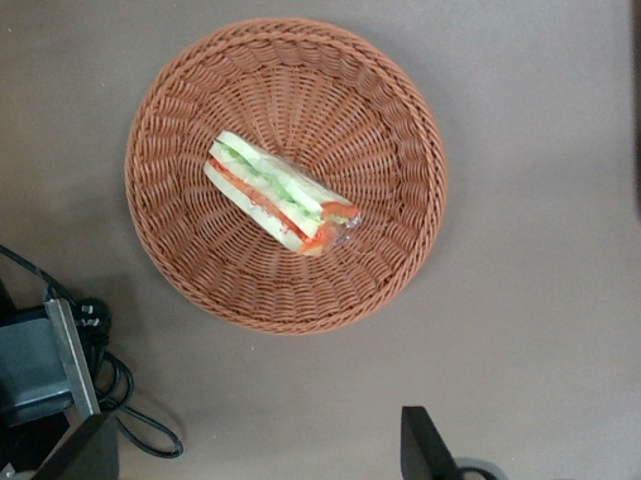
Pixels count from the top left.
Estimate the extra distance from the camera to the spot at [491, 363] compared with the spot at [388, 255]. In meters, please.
0.076 m
